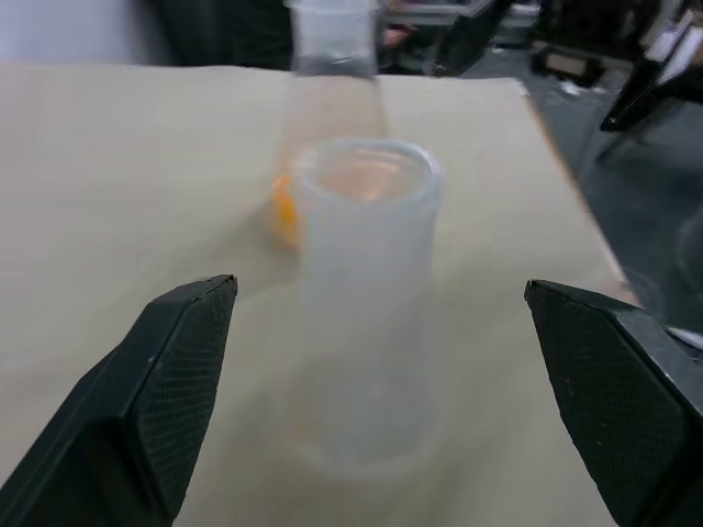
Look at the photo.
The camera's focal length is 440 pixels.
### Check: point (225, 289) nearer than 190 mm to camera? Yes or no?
yes

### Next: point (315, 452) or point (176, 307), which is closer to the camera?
point (176, 307)

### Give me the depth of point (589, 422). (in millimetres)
75 mm

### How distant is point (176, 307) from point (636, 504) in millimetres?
79 mm

